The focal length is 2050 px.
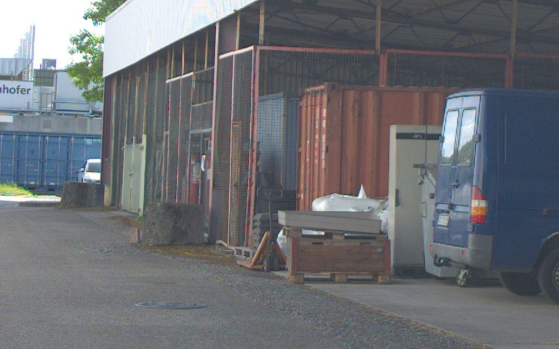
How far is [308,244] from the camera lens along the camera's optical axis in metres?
25.0

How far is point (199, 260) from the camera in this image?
96.8 feet

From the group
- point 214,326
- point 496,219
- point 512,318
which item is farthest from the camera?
point 496,219

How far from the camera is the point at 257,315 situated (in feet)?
65.6

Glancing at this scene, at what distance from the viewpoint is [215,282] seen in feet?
82.3

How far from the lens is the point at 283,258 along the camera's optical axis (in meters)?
27.5

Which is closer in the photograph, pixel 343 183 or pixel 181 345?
pixel 181 345

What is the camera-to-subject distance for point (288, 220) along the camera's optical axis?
29982mm

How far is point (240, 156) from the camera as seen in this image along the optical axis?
116 feet

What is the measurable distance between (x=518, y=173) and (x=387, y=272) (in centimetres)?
369

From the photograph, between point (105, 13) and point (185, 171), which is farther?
point (105, 13)

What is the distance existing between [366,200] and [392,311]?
751cm

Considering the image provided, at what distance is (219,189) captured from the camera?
39424mm

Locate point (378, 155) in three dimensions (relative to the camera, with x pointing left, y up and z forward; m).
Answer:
(-1.40, 0.27, 29.15)

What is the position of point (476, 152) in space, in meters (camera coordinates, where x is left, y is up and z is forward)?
(-2.16, 0.24, 22.59)

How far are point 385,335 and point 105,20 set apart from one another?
181 ft

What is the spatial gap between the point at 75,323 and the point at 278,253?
9577 mm

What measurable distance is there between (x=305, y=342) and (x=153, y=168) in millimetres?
36271

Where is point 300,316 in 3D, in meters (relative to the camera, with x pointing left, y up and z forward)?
(-0.20, -1.36, 19.75)

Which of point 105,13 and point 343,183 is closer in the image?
point 343,183

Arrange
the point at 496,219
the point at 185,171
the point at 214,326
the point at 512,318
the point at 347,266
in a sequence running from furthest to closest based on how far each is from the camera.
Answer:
the point at 185,171 → the point at 347,266 → the point at 496,219 → the point at 512,318 → the point at 214,326

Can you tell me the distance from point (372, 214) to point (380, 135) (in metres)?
3.50

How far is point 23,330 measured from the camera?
1745cm
